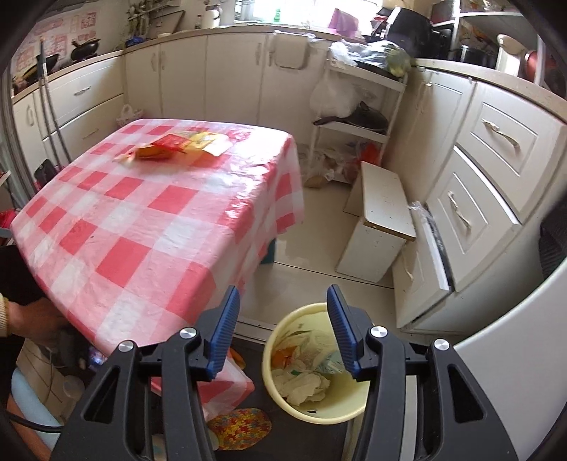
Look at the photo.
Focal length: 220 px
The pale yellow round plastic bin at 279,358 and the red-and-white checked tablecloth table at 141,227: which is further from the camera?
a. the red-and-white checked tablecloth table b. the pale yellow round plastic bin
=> b
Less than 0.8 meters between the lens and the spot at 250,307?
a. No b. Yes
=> b
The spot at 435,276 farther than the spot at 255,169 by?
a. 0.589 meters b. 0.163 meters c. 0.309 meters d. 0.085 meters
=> d
